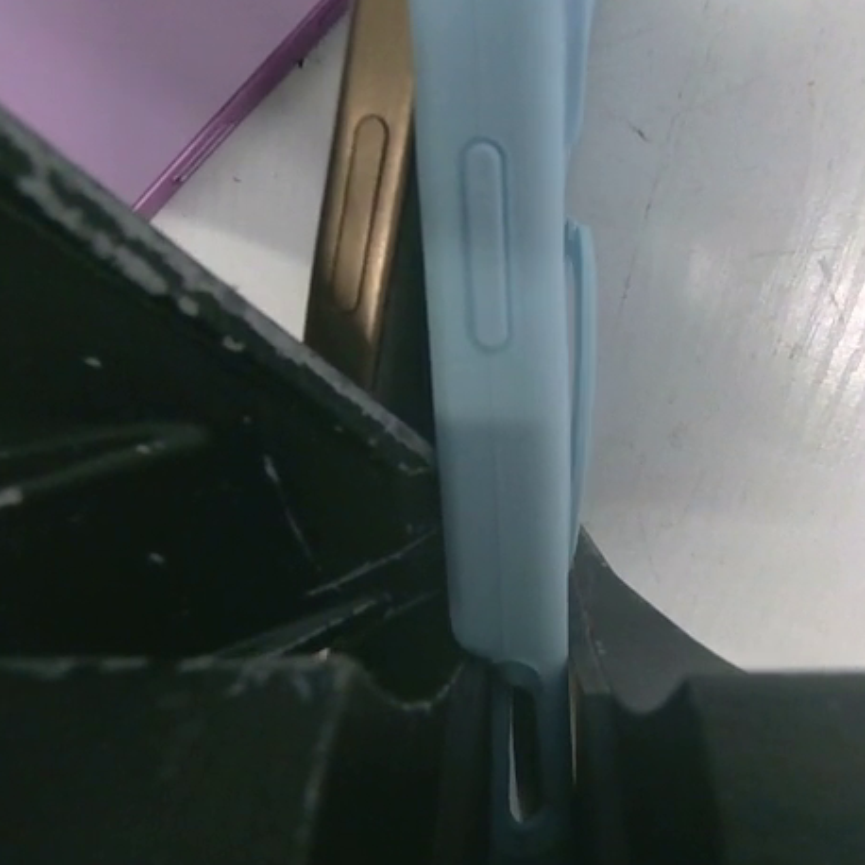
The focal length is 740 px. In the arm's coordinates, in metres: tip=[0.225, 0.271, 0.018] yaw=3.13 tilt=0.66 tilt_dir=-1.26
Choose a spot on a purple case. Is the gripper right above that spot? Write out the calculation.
Purple case: pixel (133, 76)
Going straight down, the gripper lands at: (541, 519)
Offset right in the picture ≈ -0.084 m
Offset up in the picture ≈ 0.090 m
Picture right, in the arm's axes = (cos(yaw), sin(yaw)) = (cos(3.13), sin(3.13)) = (-1.000, 0.012)
Picture up, in the arm's axes = (-sin(yaw), cos(yaw)) = (-0.012, -1.000)
Move = offset right × picture right + offset up × picture up = -0.084 × (-1.000, 0.012) + 0.090 × (-0.012, -1.000) = (0.083, -0.091) m
Target = tip + move = (0.225, 0.271) + (0.083, -0.091) = (0.308, 0.180) m
Length of the move = √(0.083² + (-0.091)²) = 0.123 m
Lined up (within 0.02 m)? 0.123 ≥ 0.02, so no
